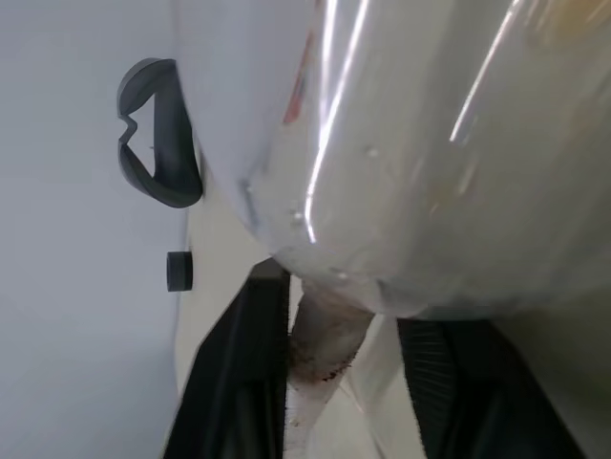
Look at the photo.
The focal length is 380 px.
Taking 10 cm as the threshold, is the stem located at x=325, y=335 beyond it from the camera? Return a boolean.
false
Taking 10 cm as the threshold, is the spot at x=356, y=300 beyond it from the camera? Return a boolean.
false
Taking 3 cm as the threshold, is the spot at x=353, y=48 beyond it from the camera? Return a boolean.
true
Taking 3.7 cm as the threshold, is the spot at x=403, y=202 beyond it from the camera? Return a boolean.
true
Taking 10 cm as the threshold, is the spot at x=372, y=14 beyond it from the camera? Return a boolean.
false
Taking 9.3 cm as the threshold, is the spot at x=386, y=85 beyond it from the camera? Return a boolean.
false
